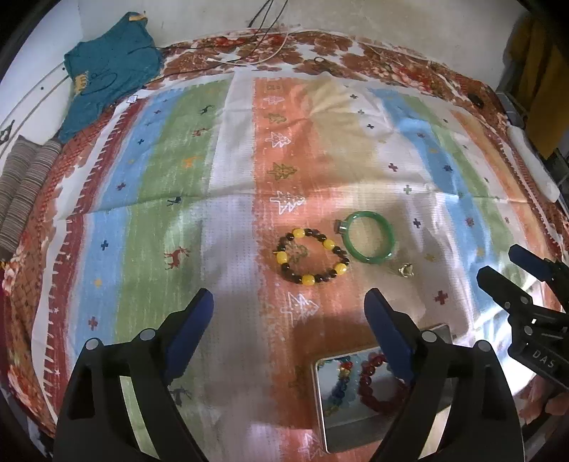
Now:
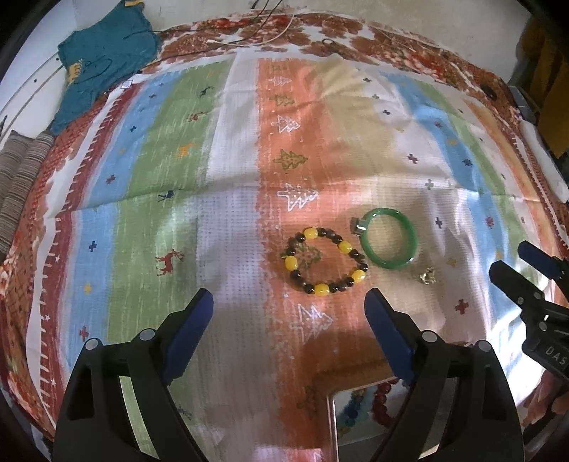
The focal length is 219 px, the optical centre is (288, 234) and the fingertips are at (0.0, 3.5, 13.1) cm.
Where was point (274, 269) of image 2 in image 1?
[267, 262]
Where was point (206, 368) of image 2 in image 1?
[206, 348]
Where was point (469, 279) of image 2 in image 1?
[447, 272]
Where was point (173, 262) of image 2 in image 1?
[180, 257]
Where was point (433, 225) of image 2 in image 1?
[411, 225]
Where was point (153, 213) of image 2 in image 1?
[163, 216]
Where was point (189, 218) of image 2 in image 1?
[194, 220]
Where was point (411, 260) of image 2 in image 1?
[389, 255]
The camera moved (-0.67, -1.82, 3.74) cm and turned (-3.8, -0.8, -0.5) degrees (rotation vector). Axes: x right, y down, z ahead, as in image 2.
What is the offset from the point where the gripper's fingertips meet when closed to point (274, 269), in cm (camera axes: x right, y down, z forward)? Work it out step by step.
Match in image 1: (267, 262)
Lens distortion: small
Without the rotation = (267, 262) rotated by (3.8, 0.8, 0.5) degrees = (270, 247)
Shift in y = 247 − 269 = -22 px
Pixels from centre = 247 − 234 = 13 px
Depth = (focal length × move down − pixels from centre × move ahead) ÷ shift = (219 × (-1.82) − 13 × 3.74) ÷ (-22) = (-398.58 − 48.62) ÷ (-22) = -447.2 ÷ (-22) = 20.3 cm
Right of the camera = (x − centre x) × depth ÷ focal length = (274 − 288) × 20.3 ÷ 219 = -1.3 cm
Down from the camera = (y − centre y) × depth ÷ focal length = (269 − 234) × 20.3 ÷ 219 = 3.2 cm
Offset = (right, down, depth) − fingertips = (-1.3, 3.2, 20.3) − (0.0, 3.5, 13.1) = (-1.3, -0.3, 7.2) cm
If I closed now, would that point be between the fingertips? no
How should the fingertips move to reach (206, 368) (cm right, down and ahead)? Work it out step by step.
Match in image 1: (206, 348)
Lens distortion: too large to triangulate
Depth ≈ 16.1 cm
Right of the camera ≈ -7.4 cm
Down from the camera ≈ 12.1 cm
Offset = (right, down, depth) − fingertips = (-7.4, 12.1, 16.1) − (0.0, 3.5, 13.1) = (-7.4, 8.6, 3.0) cm
If I closed now, would that point be between the fingertips? no
